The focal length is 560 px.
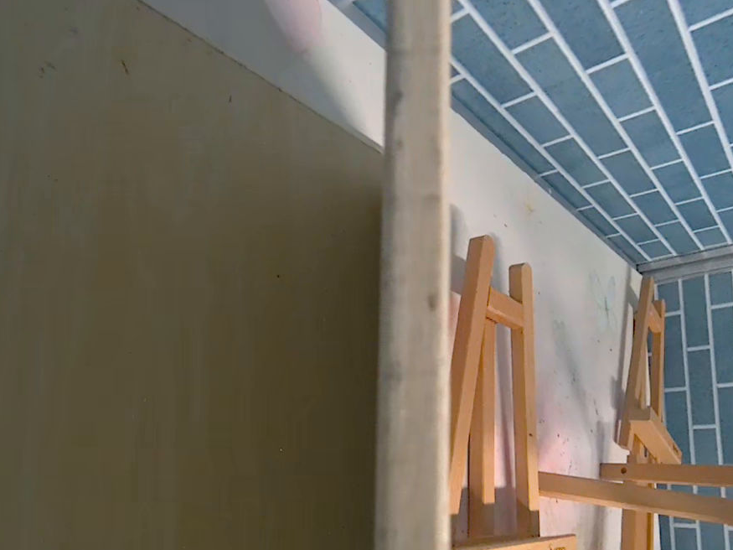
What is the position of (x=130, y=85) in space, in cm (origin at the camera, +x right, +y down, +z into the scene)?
(-10.2, -7.5, 27.0)

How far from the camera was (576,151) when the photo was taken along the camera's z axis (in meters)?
0.63

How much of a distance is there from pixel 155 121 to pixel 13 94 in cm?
5.6

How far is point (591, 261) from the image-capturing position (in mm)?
728

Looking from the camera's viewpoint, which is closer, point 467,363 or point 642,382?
point 467,363

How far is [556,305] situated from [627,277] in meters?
0.30

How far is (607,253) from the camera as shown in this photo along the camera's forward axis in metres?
0.79

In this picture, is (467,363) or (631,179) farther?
(631,179)

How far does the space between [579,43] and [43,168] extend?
0.41 m

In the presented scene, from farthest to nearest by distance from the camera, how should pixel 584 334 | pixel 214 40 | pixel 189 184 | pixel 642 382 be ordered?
pixel 642 382 > pixel 584 334 > pixel 214 40 > pixel 189 184

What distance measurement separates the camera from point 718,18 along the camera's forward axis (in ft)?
1.47

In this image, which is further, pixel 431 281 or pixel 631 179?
pixel 631 179

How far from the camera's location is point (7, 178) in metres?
0.22

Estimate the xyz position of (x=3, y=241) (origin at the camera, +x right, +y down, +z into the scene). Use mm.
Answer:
(-131, -9, 218)

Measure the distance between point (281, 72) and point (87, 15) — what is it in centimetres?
10.9

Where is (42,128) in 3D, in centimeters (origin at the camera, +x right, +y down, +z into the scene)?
(-12.4, -5.0, 23.8)

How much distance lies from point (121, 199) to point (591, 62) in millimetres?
407

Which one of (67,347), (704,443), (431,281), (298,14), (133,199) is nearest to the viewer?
(431,281)

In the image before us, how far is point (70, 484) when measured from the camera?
213mm

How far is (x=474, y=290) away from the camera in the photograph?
44.1 centimetres

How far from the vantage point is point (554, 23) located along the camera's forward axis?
0.46 meters

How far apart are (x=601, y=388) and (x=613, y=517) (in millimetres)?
154

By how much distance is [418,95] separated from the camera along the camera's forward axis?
0.234 ft
